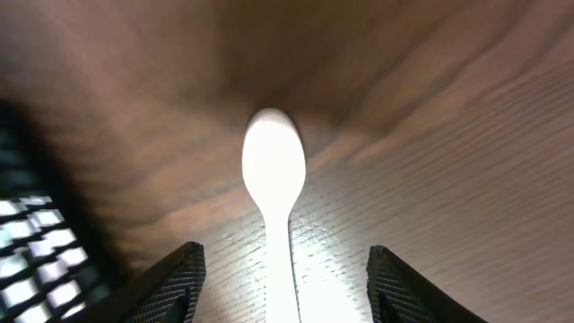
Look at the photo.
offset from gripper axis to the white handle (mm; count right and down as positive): +1, +78
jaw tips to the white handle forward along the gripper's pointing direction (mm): 52
